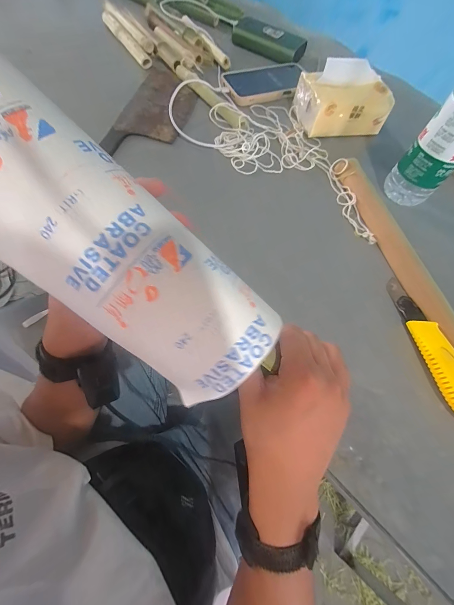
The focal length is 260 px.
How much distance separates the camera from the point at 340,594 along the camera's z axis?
2.737 feet

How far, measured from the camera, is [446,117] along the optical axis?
0.947ft

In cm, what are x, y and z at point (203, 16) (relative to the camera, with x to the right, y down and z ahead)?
(-4.9, -59.1, 53.7)

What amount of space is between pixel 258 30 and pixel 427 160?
1.478 feet

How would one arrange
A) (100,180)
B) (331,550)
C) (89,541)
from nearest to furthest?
(100,180) < (89,541) < (331,550)

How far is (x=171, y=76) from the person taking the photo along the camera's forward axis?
0.46 metres

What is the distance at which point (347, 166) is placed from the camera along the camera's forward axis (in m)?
0.38

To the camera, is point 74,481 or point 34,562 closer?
point 34,562

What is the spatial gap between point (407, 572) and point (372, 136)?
4.236 feet

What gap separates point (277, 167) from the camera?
1.246ft

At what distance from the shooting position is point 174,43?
47.3 cm

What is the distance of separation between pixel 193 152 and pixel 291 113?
0.583 ft

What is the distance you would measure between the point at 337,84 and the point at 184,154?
259mm

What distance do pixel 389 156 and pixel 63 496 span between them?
0.65 meters

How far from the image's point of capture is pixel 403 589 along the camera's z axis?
827 mm

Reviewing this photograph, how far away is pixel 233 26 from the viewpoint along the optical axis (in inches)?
19.96

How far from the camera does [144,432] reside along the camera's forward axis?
441 mm

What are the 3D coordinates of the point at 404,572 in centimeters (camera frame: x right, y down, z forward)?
(58.5, 89.0, 85.8)

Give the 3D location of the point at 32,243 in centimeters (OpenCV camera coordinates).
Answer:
(-10.7, -3.3, 14.4)

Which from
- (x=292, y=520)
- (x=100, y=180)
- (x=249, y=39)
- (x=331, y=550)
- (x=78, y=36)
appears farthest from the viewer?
(x=331, y=550)

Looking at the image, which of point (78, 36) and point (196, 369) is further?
point (78, 36)

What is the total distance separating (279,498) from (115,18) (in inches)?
30.24

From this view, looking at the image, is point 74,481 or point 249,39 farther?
point 249,39
